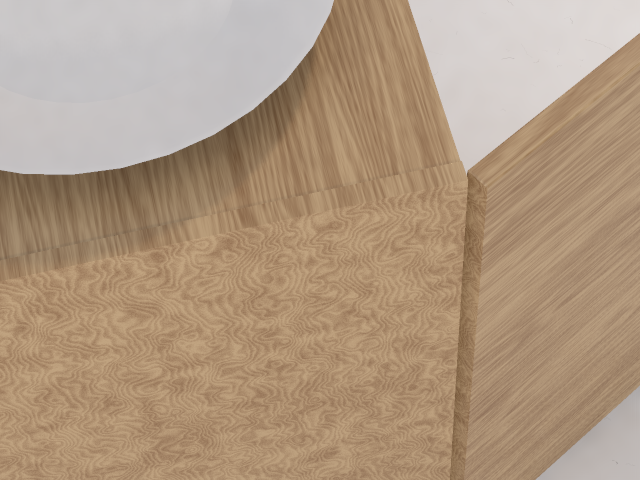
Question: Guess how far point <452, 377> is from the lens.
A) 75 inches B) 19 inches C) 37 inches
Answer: C) 37 inches

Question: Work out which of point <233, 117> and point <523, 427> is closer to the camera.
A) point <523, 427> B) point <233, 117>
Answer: B) point <233, 117>

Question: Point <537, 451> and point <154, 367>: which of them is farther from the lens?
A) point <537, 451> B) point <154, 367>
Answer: A) point <537, 451>

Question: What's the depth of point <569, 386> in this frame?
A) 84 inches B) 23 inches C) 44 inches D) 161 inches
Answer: C) 44 inches

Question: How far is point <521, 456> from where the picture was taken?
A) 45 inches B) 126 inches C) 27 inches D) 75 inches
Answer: A) 45 inches

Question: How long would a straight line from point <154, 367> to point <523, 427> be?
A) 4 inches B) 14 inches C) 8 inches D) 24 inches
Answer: B) 14 inches

